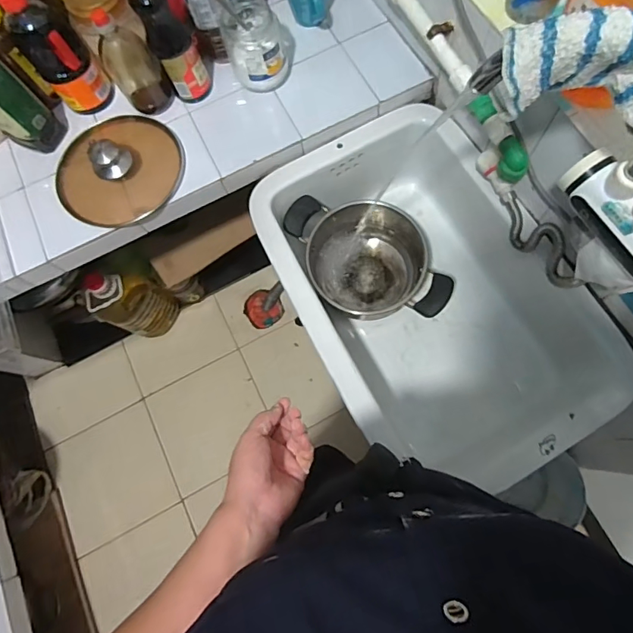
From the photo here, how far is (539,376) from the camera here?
2.591ft

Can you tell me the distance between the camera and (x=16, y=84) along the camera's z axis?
2.284 ft

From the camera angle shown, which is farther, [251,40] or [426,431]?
[426,431]

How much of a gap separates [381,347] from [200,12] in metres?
0.64

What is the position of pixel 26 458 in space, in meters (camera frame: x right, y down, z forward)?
(-0.752, 0.361, 1.324)

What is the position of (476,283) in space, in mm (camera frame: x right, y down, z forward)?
(305, -66, 864)

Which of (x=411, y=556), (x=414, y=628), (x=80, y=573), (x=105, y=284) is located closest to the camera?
(x=414, y=628)

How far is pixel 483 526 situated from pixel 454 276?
674mm

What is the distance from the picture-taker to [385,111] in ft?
2.59

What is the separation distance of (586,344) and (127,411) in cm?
119.6

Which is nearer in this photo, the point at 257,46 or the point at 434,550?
the point at 434,550

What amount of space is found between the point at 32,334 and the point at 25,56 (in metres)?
0.78

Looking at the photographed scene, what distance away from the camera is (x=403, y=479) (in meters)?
0.42

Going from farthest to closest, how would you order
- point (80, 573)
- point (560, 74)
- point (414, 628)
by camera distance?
1. point (80, 573)
2. point (560, 74)
3. point (414, 628)

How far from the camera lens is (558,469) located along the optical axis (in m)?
1.13

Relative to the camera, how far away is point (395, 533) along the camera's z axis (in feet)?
0.92

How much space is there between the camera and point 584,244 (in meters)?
0.55

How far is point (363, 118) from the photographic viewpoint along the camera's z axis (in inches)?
30.99

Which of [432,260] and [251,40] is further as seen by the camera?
[432,260]

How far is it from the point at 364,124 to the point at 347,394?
464 mm

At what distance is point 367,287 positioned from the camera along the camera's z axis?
35.38 inches

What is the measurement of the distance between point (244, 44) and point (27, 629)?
45.80 inches

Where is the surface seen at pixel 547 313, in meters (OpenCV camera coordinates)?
(0.375, -0.008, 0.734)
